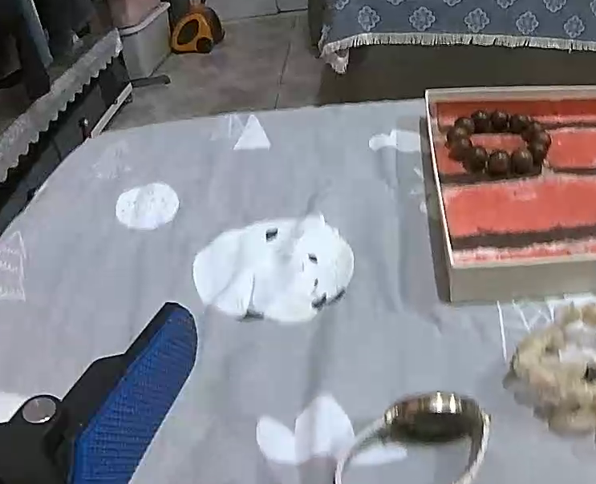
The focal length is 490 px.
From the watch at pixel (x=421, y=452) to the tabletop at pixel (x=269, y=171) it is 0.28 m.
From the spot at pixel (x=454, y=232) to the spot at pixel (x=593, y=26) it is 1.52 m.
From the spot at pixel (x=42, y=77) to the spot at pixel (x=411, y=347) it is 1.66 m.
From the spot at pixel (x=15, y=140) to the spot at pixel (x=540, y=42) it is 1.86 m.
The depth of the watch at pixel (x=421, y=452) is 0.23 m.
